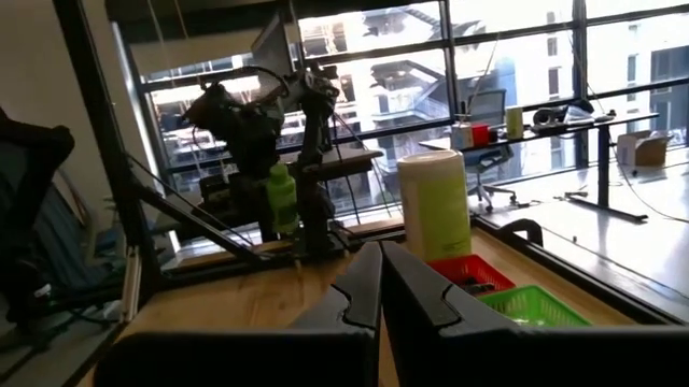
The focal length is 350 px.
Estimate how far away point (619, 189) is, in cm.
328.4
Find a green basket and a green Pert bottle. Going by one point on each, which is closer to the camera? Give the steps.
Green basket: pixel (528, 304), depth: about 42.5 cm
Green Pert bottle: pixel (281, 186), depth: about 50.0 cm
Comparison: 42.5 < 50.0
Closer: green basket
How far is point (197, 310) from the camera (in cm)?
62.2
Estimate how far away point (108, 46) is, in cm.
275.2
